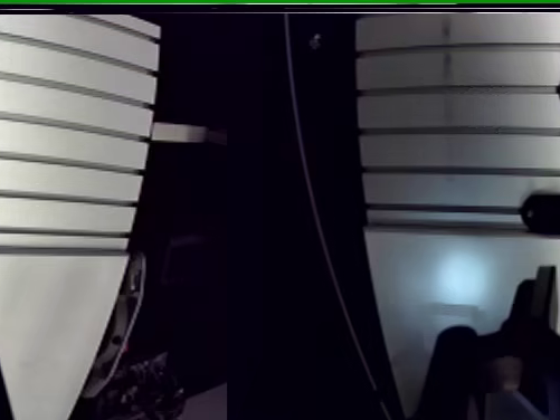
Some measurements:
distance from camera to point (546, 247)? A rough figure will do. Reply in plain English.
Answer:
From the viewpoint of this photo, point (546, 247) is 35 centimetres away.
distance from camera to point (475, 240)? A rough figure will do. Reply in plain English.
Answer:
From the viewpoint of this photo, point (475, 240) is 39 centimetres away.
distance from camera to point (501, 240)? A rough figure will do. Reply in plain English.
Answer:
From the viewpoint of this photo, point (501, 240) is 37 centimetres away.
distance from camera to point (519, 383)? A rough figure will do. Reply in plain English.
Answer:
From the viewpoint of this photo, point (519, 383) is 8 centimetres away.
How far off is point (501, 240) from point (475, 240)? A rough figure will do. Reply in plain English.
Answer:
Point (501, 240) lies at a distance from point (475, 240) of about 3 centimetres.
